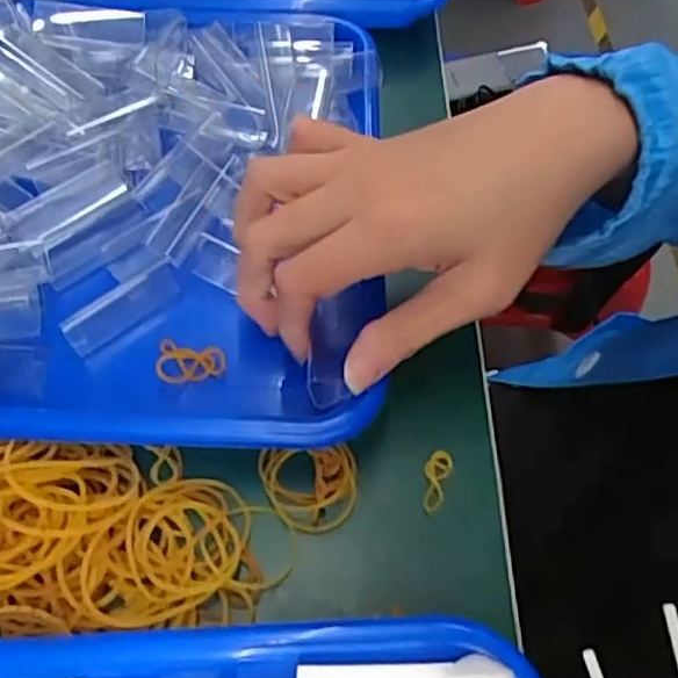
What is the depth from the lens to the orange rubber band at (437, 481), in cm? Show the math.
Opposite edges: (438, 449), (437, 511)
True size parallel to the image plane ≈ 2.3 cm
Size in pixels = √((438 - 437)² + (511 - 449)²) = 62 px
Focal length ≈ 720 px
Distance from the camera = focal length × true size / size in pixels = 720 × 2.3 / 62 = 26.7 cm
